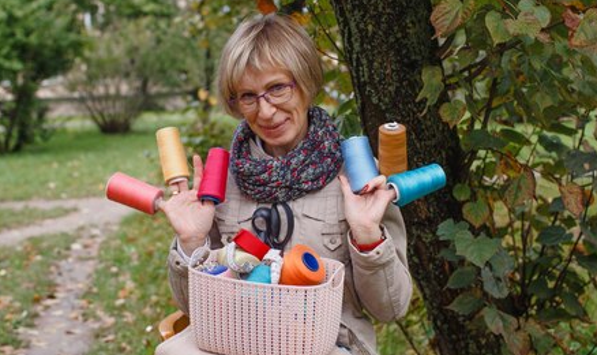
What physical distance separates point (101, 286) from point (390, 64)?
4.10 meters

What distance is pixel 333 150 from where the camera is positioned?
7.07 feet

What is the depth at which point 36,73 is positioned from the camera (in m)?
15.1

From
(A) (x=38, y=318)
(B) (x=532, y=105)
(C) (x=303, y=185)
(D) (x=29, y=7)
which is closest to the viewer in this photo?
(C) (x=303, y=185)

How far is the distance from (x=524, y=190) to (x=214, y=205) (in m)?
1.07

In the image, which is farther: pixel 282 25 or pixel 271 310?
pixel 282 25

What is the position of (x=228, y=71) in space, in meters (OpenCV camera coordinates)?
(-0.20, -0.30, 2.17)

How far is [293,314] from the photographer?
5.87 ft

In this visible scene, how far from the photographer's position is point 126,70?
59.6 feet

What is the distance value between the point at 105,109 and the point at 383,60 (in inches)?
659

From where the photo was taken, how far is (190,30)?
22.4ft

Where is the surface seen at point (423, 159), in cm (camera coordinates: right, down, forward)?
(45, -7, 278)

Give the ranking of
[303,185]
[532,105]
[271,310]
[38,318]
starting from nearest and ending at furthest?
1. [271,310]
2. [303,185]
3. [532,105]
4. [38,318]

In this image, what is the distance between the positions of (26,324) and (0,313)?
27cm

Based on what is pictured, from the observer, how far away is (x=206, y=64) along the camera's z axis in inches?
536

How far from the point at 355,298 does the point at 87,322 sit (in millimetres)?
3705

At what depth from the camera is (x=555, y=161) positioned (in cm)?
299

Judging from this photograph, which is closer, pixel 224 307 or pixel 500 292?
pixel 224 307

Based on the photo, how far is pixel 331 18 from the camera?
3.05 m

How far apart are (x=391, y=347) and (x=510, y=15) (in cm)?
237

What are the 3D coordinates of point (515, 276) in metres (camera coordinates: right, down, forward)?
(0.89, 0.41, 3.15)

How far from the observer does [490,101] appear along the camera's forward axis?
270 cm
